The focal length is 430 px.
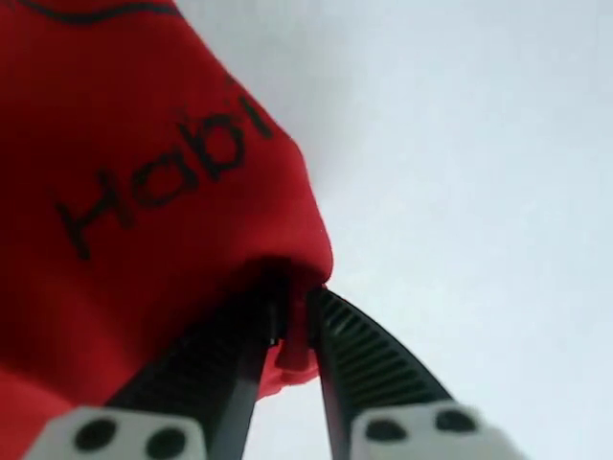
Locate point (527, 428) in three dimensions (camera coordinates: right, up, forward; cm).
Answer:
(11.8, -11.0, 24.1)

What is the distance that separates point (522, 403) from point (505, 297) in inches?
2.57

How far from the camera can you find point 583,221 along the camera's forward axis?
0.235 m

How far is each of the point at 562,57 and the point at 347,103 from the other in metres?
0.122

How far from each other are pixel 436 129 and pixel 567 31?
0.297ft

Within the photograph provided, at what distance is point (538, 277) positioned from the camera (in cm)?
22.6

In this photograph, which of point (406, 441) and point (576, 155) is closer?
point (406, 441)

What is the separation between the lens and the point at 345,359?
98 millimetres

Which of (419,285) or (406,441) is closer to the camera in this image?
(406,441)

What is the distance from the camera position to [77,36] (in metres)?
0.114

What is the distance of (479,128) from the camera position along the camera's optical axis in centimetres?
19.5

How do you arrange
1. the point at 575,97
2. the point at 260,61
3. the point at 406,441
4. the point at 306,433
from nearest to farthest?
the point at 406,441 < the point at 260,61 < the point at 306,433 < the point at 575,97

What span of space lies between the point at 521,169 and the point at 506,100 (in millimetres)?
34

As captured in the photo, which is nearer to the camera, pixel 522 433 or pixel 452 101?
pixel 452 101

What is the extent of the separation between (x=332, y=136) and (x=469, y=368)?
0.134m

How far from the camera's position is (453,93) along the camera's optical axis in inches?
7.34

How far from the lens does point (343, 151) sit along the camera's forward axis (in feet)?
0.552

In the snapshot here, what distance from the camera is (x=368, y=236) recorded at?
0.178 metres

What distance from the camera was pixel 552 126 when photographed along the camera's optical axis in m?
0.214

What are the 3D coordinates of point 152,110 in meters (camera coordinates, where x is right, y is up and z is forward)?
(-0.044, 0.033, 0.118)

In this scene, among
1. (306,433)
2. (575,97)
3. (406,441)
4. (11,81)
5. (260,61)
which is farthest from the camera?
(575,97)

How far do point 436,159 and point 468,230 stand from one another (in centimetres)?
3.9

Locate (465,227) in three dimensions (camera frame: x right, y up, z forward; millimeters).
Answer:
(70, 1, 200)
